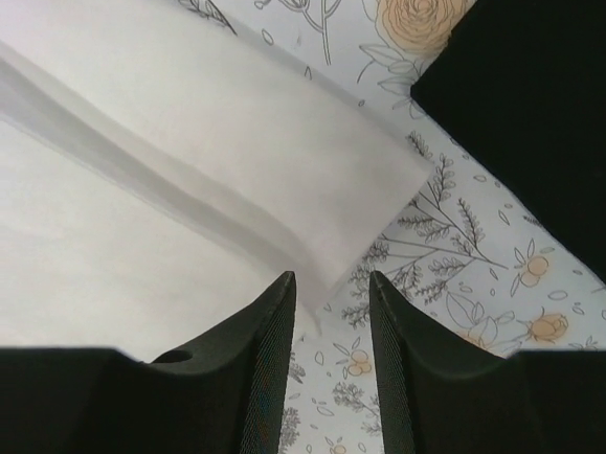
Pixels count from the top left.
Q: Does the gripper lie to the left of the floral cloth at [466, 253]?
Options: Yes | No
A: Yes
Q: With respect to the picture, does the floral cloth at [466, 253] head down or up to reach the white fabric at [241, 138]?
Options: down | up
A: up
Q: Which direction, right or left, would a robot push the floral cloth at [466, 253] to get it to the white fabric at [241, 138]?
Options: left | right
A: left
